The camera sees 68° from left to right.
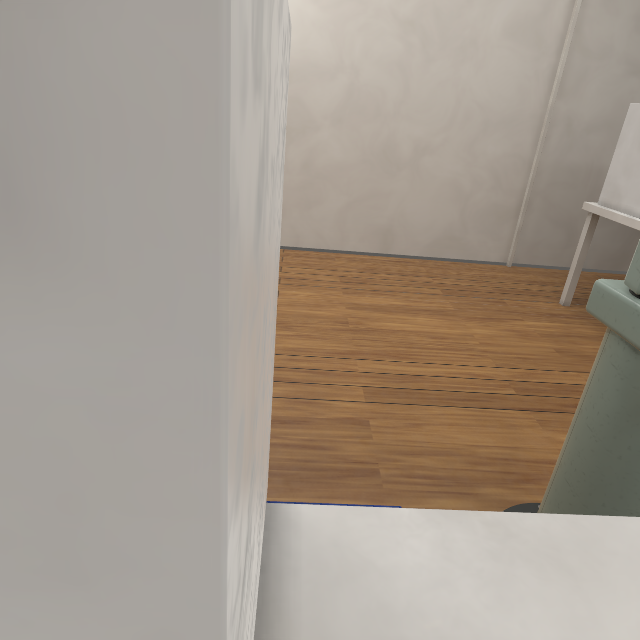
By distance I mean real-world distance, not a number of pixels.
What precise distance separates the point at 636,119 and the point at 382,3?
6.442 ft

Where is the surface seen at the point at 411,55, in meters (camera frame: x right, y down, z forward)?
(0.711, -2.056, 3.654)

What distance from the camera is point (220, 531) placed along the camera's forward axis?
0.418 feet

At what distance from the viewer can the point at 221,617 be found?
0.143 m

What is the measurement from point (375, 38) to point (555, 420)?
3.070 metres

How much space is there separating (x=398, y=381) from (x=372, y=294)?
115.3 centimetres

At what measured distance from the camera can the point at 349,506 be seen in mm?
575

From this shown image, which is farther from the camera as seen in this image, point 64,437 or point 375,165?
point 375,165

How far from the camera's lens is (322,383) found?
2.206m

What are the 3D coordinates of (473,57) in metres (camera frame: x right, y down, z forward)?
(1.200, -2.052, 3.674)

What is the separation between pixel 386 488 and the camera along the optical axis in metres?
1.627

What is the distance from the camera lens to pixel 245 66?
0.103 meters

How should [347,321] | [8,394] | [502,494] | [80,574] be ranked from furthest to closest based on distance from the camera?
[347,321] > [502,494] > [80,574] > [8,394]

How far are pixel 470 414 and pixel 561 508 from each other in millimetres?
872

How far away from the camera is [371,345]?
2.606 m

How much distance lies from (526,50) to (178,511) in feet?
14.634

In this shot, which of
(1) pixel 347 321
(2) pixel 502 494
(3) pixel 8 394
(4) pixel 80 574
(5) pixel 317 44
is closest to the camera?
(3) pixel 8 394

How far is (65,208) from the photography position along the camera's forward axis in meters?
0.090

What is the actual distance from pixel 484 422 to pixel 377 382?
1.673ft

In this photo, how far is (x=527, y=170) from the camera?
404.7 cm

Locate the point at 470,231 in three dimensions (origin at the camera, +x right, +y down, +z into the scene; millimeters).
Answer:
(1362, -801, 4255)

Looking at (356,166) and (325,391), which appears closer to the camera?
(325,391)
